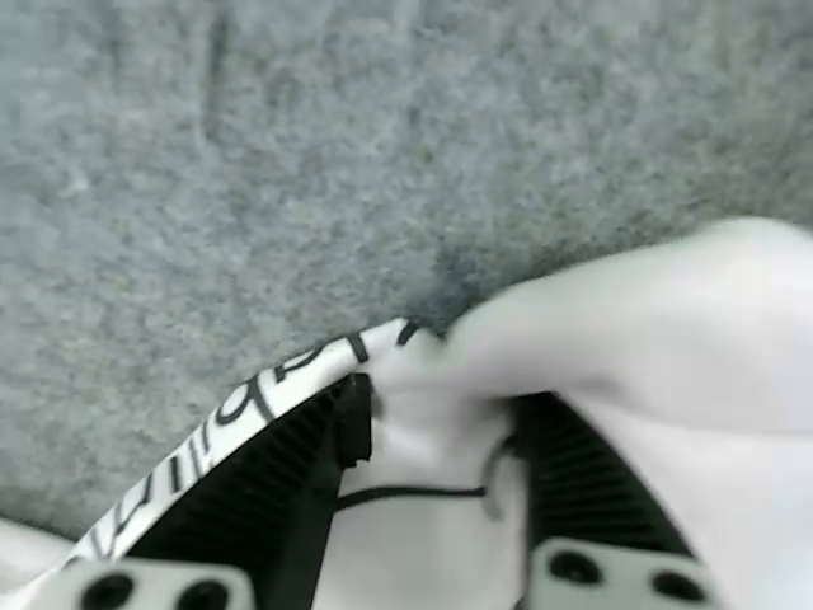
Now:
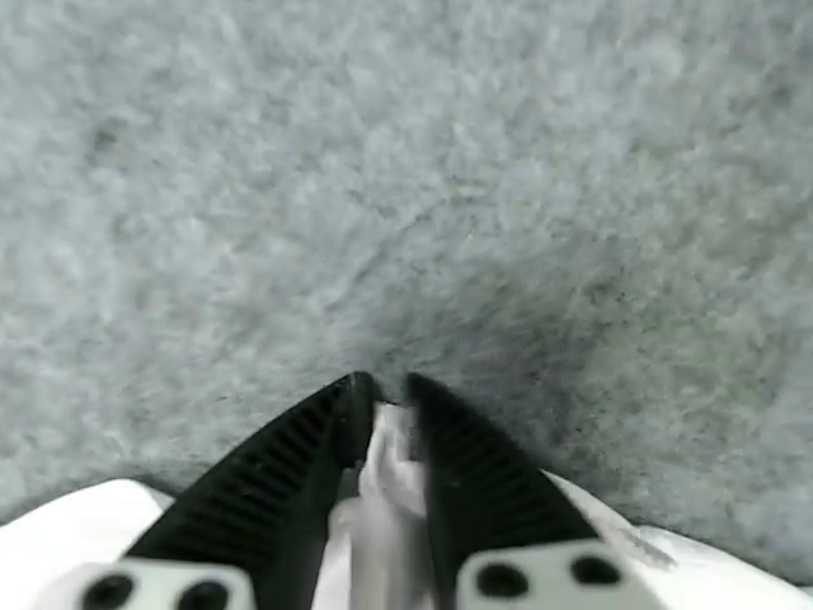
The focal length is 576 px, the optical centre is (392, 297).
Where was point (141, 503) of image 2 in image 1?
hidden
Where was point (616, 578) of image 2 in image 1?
on the gripper
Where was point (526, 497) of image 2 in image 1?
on the gripper
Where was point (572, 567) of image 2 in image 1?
on the gripper
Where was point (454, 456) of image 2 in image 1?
on the gripper
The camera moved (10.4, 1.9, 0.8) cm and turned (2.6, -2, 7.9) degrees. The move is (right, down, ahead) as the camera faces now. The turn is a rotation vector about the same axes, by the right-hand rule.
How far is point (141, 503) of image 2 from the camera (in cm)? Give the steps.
Same point in image 1: hidden, so can't triangulate
Depth ≈ 12.5 cm
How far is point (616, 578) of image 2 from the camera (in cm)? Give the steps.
Same point in image 1: it moves with the camera, so can't triangulate
Depth ≈ 7.5 cm
